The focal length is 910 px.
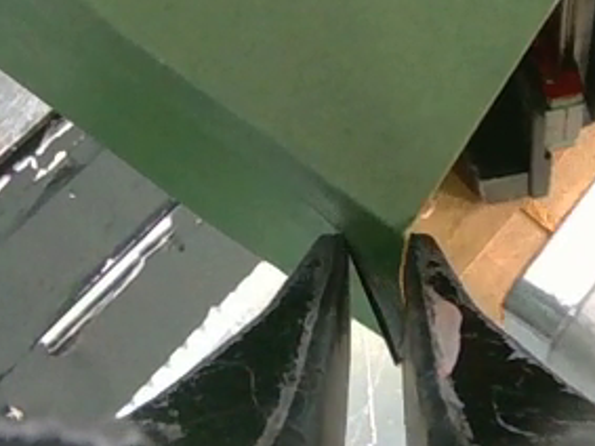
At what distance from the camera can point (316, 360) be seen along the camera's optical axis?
0.312ft

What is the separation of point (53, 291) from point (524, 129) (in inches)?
9.83

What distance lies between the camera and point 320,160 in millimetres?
112

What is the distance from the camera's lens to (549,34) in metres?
0.17

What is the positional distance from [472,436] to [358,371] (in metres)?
0.42

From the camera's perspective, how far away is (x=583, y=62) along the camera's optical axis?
169 mm

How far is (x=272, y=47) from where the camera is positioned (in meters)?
0.11

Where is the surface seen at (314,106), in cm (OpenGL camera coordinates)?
(0.2, 1.5, -11.2)

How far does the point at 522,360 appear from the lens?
0.09m

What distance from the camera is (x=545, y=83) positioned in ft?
0.57

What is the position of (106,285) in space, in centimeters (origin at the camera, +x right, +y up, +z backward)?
(-7.8, -2.5, -39.2)

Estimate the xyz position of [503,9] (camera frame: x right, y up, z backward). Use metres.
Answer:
(0.026, 0.027, -0.110)

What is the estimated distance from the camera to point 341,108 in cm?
11.2

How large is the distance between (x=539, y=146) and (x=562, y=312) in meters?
0.06

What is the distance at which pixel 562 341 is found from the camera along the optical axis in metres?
0.13
